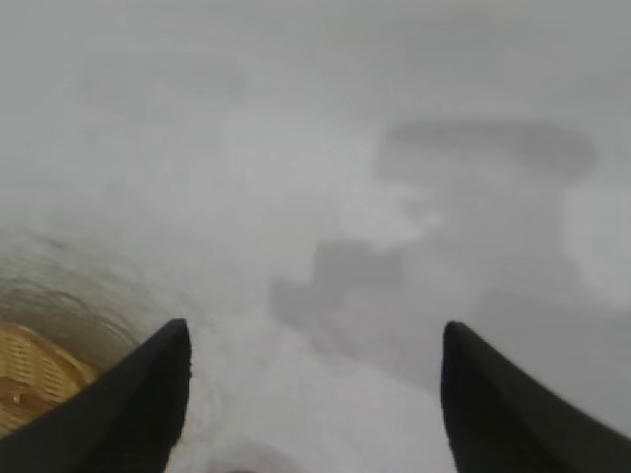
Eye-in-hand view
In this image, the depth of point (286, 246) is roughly 0.234 meters.
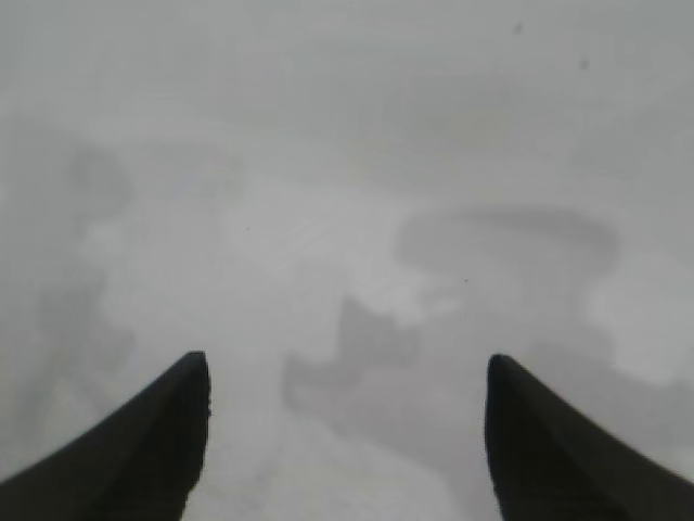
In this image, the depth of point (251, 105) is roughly 0.261 meters.
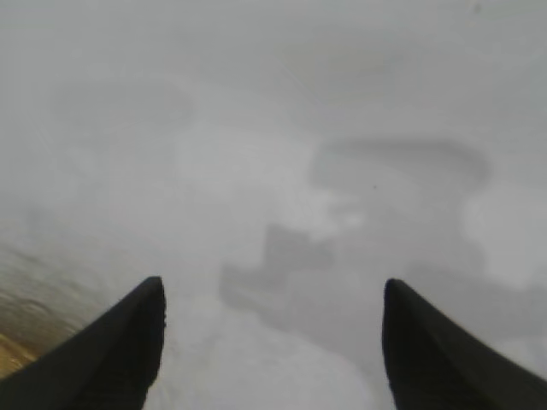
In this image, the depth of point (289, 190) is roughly 0.232 meters.
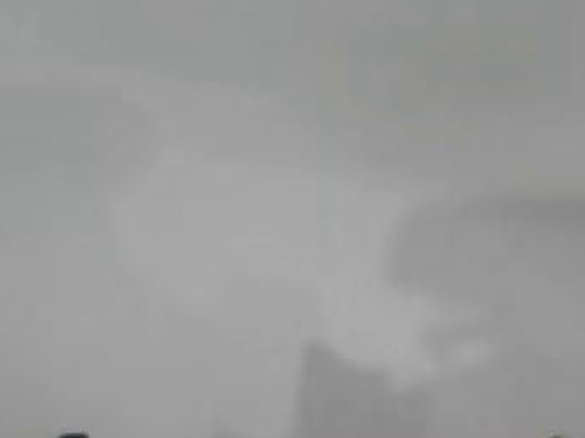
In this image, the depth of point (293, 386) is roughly 0.235 meters.
